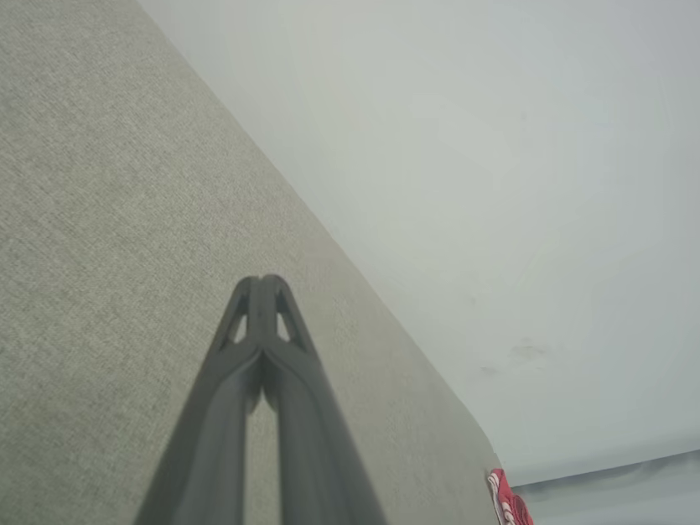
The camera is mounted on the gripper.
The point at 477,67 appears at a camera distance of 58.2 centimetres.
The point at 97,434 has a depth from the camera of 15.2 centimetres.
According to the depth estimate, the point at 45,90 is 19.2 centimetres from the camera.
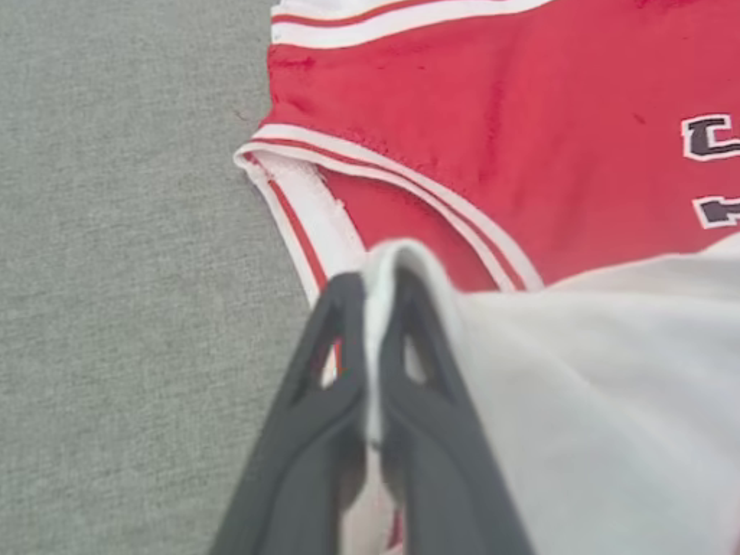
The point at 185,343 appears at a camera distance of 22.1 centimetres.
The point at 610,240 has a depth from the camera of 23.5 centimetres.
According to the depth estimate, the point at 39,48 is 31.6 centimetres from the camera.
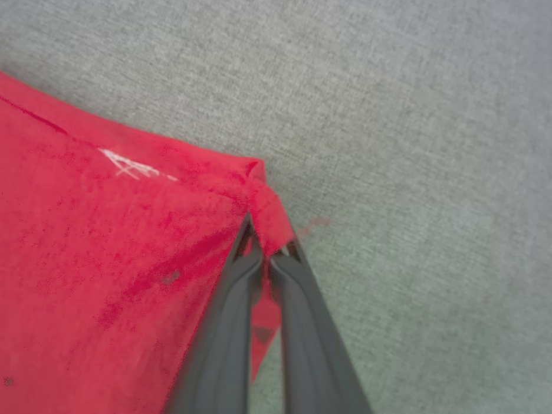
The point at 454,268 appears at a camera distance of 12.0 centimetres.
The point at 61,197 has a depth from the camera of 9.8 centimetres.
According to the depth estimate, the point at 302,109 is 11.3 centimetres from the camera.
